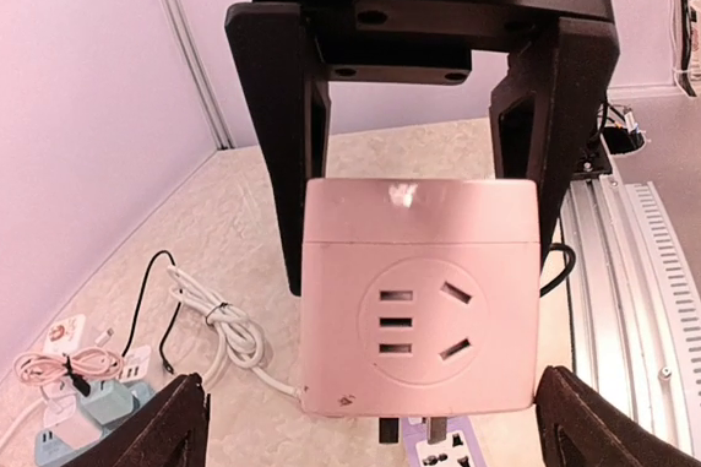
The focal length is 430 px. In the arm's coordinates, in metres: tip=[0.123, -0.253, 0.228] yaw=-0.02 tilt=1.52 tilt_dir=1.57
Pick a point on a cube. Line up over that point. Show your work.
Cube: pixel (418, 304)
Spot straight below the gripper: (370, 397)
Gap right in the picture ~ 0.015 m
Gap up in the picture ~ 0.013 m
Picture right, in the arm's axes = (cos(yaw), sin(yaw)) = (cos(-0.02), sin(-0.02)) = (1.000, -0.020)
Picture up, in the arm's axes = (-sin(yaw), cos(yaw)) = (0.020, 1.000)
Move = gap right * picture right + gap up * picture up = 0.015 * (1.000, -0.020) + 0.013 * (0.020, 1.000) = (0.015, 0.013) m
Goal = tip + move = (0.123, -0.253) + (0.015, 0.013) = (0.138, -0.240) m
Length of the move = sqrt(0.015**2 + 0.013**2) = 0.01985 m
Lined up before the move (within 0.02 m)? 0.01985 < 0.02, so yes
